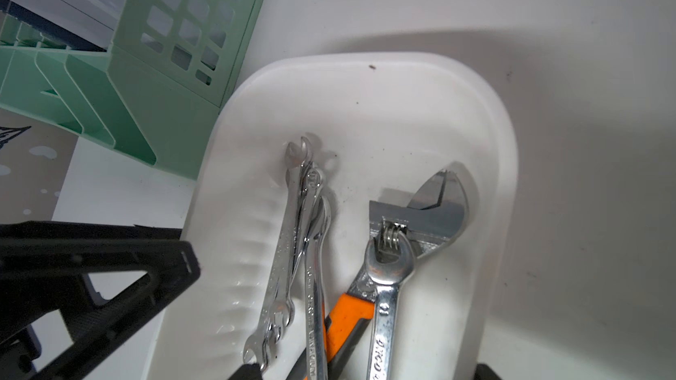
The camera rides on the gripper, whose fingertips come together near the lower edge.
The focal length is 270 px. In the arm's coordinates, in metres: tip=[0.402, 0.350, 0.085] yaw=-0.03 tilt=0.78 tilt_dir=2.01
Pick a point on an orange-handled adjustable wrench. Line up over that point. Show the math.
Orange-handled adjustable wrench: pixel (417, 216)
Going straight down, the gripper lands at: (407, 344)
Offset right in the picture: about 0.012 m
Offset up in the picture: about 0.063 m
Picture right, in the arm's axes = (cos(yaw), sin(yaw)) = (cos(-0.03), sin(-0.03)) = (1.000, -0.030)
Picture up, in the arm's axes = (-sin(yaw), cos(yaw)) = (0.030, 1.000)
Move = offset right * picture right + offset up * picture up = 0.012 * (1.000, -0.030) + 0.063 * (0.030, 1.000) = (0.014, 0.063) m
New position = tip + move = (0.402, 0.350) + (0.014, 0.063) = (0.416, 0.413) m
Length of the move = sqrt(0.014^2 + 0.063^2) = 0.065 m
Lined up to begin with (within 0.02 m)? 0.065 >= 0.02, so no
